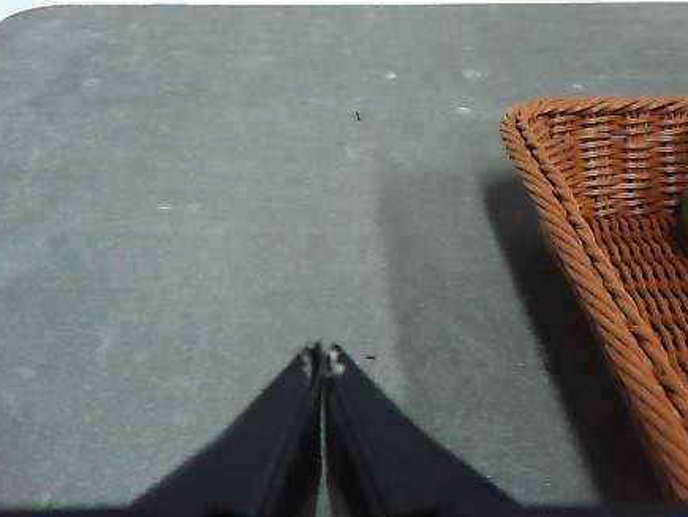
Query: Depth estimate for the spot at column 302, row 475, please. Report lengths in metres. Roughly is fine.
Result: 0.10 m
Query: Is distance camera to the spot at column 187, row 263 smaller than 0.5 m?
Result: Yes
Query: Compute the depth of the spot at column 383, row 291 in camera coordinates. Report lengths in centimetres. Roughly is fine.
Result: 34 cm
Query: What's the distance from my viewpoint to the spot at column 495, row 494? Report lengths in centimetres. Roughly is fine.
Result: 8 cm
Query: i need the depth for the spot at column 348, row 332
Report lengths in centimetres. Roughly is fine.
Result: 32 cm
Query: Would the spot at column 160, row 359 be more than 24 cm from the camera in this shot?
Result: Yes
